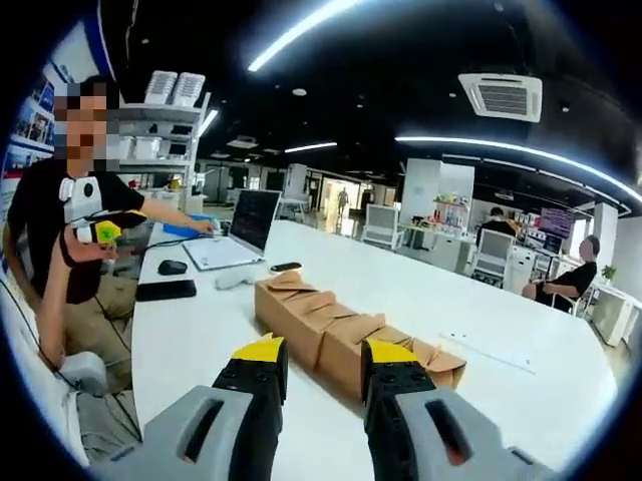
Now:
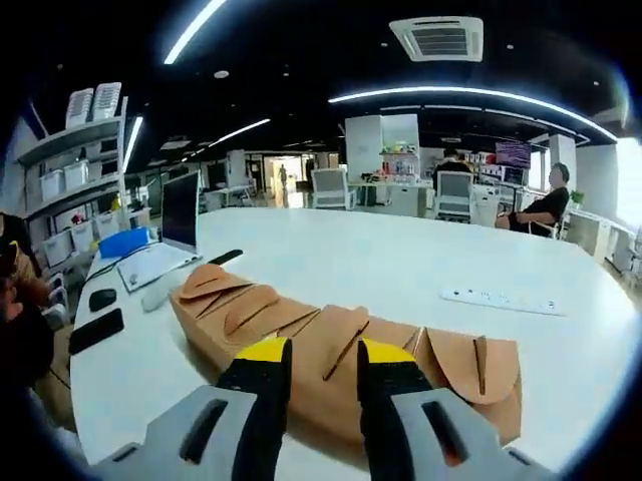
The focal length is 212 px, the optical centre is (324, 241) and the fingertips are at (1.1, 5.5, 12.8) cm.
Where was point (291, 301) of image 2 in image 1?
[342, 305]
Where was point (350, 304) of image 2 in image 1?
[373, 313]
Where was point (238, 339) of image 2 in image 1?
[310, 318]
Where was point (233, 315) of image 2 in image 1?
[309, 304]
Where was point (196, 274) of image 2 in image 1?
[284, 275]
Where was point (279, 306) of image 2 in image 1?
[335, 306]
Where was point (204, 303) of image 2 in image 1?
[286, 294]
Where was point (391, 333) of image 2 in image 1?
[390, 335]
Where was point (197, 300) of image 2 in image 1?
[280, 291]
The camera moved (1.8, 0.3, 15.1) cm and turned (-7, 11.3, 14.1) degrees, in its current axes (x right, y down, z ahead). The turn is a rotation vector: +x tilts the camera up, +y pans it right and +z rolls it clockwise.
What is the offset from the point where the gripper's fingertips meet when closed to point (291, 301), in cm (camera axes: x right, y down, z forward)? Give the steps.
In image 1: (342, 305)
Lens distortion: too large to triangulate
Depth by eye ~ 20.9 cm
Right of the camera ~ -3.4 cm
Down from the camera ~ 6.1 cm
From the fingertips = (right, down, depth) - fingertips = (-3.4, 6.1, 20.9) - (1.1, 5.5, 12.8) = (-4.5, 0.6, 8.1) cm
Between the fingers? no
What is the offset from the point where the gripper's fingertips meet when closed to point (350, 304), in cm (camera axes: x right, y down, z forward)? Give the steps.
In image 1: (373, 313)
Lens distortion: too large to triangulate
Depth by eye ~ 33.2 cm
Right of the camera ~ 4.2 cm
Down from the camera ~ 10.2 cm
From the fingertips = (right, down, depth) - fingertips = (4.2, 10.2, 33.2) - (1.1, 5.5, 12.8) = (3.1, 4.7, 20.4) cm
Between the fingers? no
